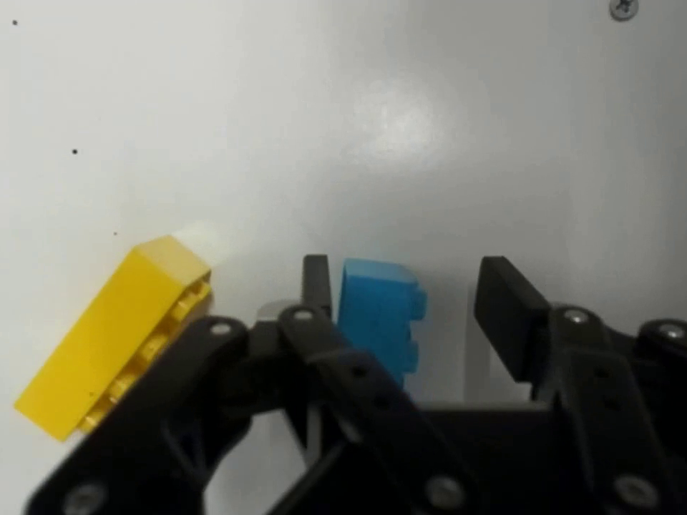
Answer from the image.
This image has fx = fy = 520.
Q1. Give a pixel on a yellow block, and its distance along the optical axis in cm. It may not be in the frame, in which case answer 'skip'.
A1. (110, 346), 14.9 cm

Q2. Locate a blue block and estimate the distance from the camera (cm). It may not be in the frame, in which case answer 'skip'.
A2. (375, 315), 14.6 cm

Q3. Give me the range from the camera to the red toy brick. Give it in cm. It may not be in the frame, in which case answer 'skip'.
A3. skip

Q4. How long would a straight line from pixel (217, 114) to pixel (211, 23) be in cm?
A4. 2.8

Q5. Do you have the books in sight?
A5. Nope

